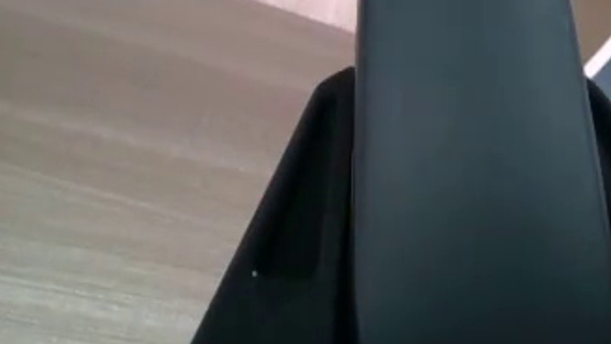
1. How far from the spot at (359, 227) is the spot at (109, 191) in centimeters? Return JSON.
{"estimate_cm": 37.8}
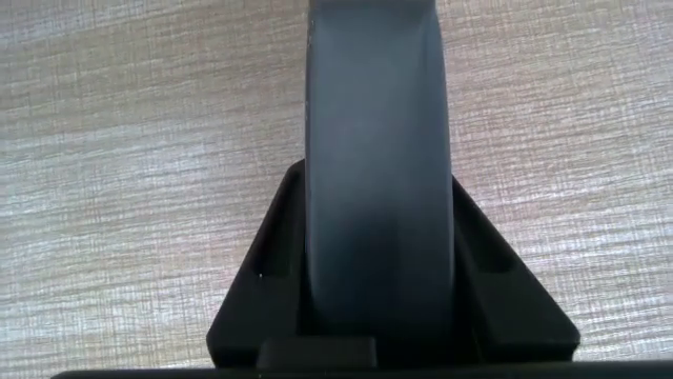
2. How far from the spot at (641, 124) is the spot at (21, 299) in centimeters? Return JSON.
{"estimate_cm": 28.4}
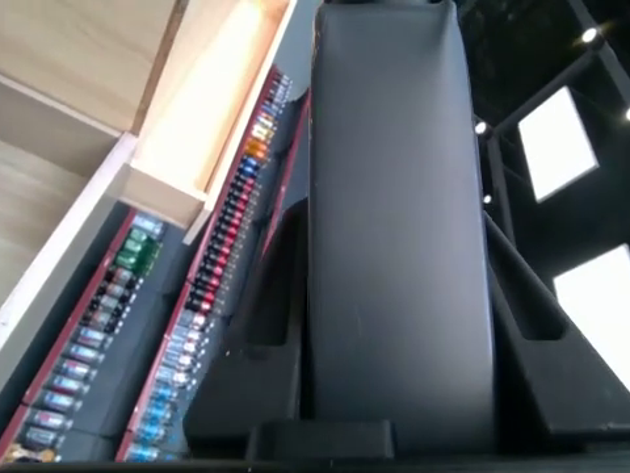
3. How far from the spot at (50, 147) is the spot at (78, 45) in centimeters? Return JSON.
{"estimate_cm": 22.5}
